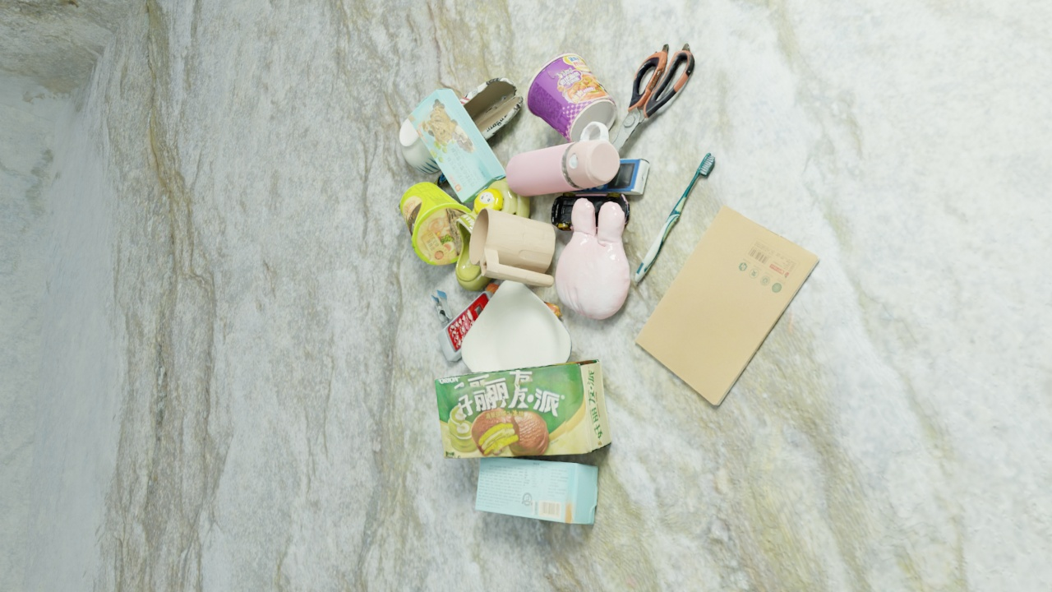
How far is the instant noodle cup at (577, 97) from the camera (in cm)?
109.1
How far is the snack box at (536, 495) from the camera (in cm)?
100.4
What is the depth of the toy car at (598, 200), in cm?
106.5
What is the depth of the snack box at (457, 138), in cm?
122.2
